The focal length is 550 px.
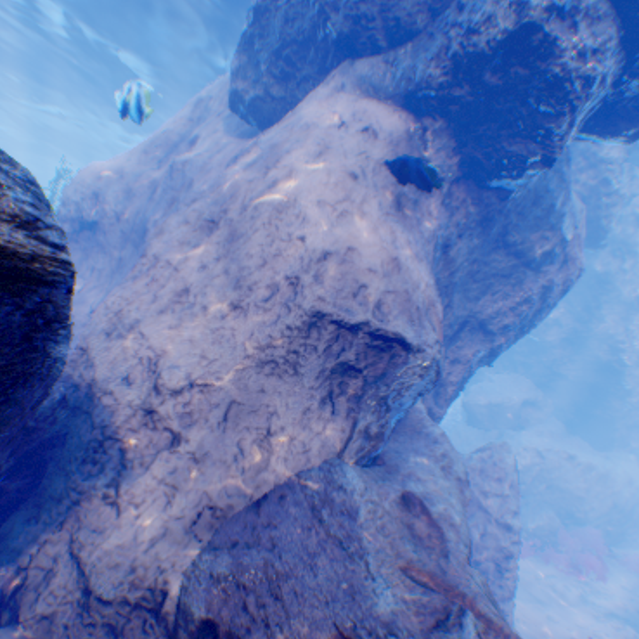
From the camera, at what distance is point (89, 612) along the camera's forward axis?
476 cm

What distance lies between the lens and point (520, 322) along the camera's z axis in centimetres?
1083

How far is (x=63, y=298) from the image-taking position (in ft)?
8.52

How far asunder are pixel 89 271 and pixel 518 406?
17.0 m

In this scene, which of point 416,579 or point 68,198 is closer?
point 416,579

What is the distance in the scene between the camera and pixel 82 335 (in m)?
6.34

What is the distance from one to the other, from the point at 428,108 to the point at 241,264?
11.8ft

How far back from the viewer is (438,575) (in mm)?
4793

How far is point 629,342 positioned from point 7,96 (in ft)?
102

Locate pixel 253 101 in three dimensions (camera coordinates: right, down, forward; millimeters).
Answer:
(-1179, -3738, 9948)

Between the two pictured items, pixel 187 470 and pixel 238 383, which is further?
pixel 238 383

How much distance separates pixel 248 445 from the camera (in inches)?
216

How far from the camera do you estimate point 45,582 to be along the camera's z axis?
5046 millimetres

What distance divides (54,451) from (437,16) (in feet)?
23.6

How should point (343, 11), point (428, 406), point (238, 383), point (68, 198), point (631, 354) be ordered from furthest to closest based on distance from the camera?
1. point (631, 354)
2. point (68, 198)
3. point (428, 406)
4. point (343, 11)
5. point (238, 383)

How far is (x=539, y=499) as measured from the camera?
2004 centimetres

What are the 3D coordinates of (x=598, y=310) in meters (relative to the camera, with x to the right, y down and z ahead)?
(10.26, -0.20, 21.18)

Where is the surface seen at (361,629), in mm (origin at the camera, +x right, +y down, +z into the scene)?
(290, 2224, 3798)

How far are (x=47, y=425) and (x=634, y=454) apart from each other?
2618 cm

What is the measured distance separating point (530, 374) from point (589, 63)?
17.9m

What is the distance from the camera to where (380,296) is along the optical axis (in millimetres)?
6383

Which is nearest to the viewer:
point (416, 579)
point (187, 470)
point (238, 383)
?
point (416, 579)

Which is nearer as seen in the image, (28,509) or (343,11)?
(28,509)
